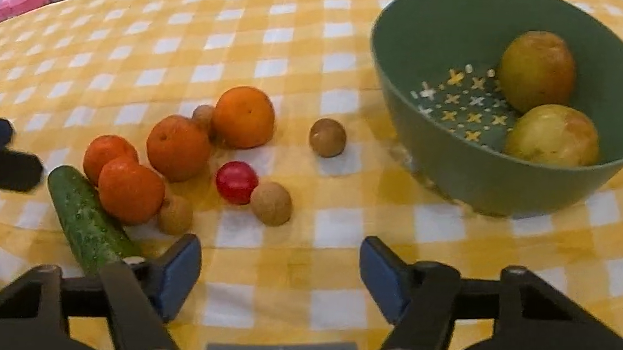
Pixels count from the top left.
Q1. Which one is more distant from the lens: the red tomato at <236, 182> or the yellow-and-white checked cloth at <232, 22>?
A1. the yellow-and-white checked cloth

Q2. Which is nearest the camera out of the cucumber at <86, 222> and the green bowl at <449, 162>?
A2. the green bowl

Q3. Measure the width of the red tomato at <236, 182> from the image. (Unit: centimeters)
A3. about 2.8 cm

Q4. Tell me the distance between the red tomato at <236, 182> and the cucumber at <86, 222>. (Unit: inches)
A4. about 4.0 in

